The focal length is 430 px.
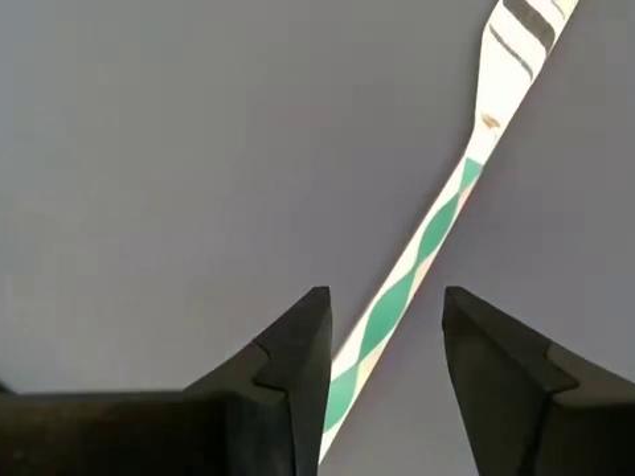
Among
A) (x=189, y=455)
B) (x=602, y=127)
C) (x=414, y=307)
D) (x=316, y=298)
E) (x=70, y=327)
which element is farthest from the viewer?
(x=70, y=327)

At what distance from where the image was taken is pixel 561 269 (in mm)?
126

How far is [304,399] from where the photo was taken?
6.8cm

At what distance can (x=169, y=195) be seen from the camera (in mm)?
147

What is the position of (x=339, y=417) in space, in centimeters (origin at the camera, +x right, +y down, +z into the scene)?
(0.8, 6.5, 15.5)

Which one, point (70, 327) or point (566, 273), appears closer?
point (566, 273)

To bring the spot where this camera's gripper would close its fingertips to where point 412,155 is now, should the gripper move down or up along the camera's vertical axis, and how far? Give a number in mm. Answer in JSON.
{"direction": "up", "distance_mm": 43}

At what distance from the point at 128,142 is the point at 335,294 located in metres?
0.08

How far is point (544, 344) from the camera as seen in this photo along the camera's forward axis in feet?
0.23

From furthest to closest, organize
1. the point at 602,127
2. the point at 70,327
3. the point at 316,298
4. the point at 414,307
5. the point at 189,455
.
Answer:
the point at 70,327, the point at 414,307, the point at 602,127, the point at 316,298, the point at 189,455

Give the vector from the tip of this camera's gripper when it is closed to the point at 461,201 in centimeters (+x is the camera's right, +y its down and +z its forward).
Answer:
(2.4, -3.0, 1.9)

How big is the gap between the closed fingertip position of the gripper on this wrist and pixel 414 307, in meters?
0.03

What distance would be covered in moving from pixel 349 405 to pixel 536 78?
0.400ft

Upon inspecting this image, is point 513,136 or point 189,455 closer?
point 189,455

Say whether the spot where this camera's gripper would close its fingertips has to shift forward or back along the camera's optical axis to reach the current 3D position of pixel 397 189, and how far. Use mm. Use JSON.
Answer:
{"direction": "forward", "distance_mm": 23}

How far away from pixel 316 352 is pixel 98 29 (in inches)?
4.93

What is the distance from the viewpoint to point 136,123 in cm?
14.3

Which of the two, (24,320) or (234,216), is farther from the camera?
(24,320)

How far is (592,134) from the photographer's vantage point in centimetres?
11.6

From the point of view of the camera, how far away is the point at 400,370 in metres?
0.15

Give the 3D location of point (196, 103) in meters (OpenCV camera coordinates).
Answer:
(-0.038, -0.042, 0.137)

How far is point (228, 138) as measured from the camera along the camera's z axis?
0.453 feet

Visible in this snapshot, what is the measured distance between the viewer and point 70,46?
0.14 metres

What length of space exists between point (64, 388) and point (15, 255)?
0.184ft

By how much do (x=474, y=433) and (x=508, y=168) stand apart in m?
0.07

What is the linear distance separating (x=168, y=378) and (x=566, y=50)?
0.17 m

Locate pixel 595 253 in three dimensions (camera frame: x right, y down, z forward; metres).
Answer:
(0.084, 0.005, 0.123)
